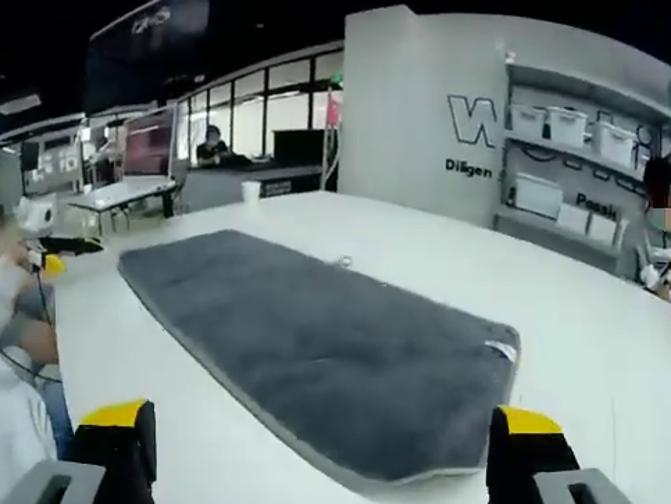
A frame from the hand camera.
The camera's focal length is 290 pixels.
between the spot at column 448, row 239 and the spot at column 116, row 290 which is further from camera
The spot at column 448, row 239
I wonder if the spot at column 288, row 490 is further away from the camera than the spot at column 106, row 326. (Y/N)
N
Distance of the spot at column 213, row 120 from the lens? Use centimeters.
530.6 cm
